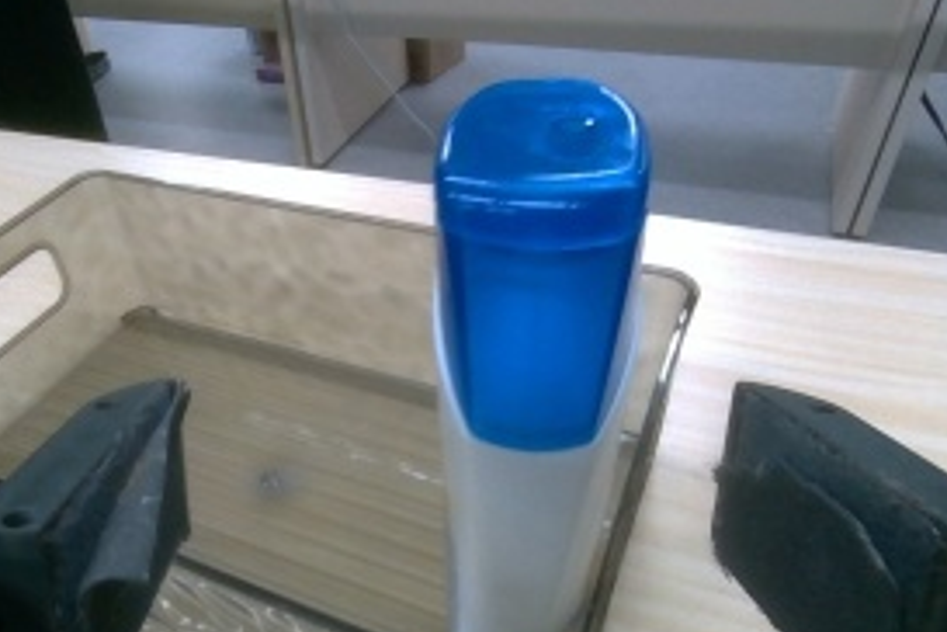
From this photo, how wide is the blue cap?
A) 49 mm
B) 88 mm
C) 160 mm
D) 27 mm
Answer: D)
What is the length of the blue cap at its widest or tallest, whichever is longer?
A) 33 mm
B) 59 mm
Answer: B)
